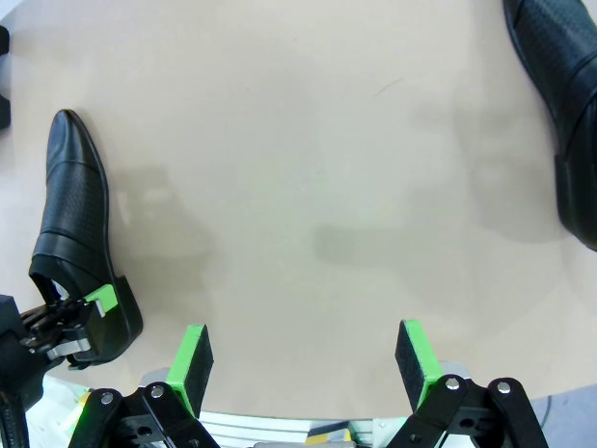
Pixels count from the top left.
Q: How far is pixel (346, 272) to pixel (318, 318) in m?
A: 0.053
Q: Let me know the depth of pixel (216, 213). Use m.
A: 0.315
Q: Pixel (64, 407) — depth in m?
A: 0.577
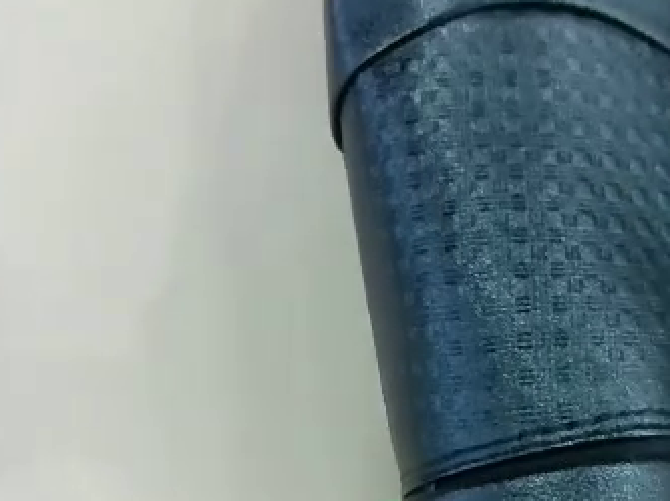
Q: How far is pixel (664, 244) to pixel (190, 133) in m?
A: 0.141
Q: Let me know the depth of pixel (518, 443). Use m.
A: 0.098
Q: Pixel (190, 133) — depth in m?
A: 0.206
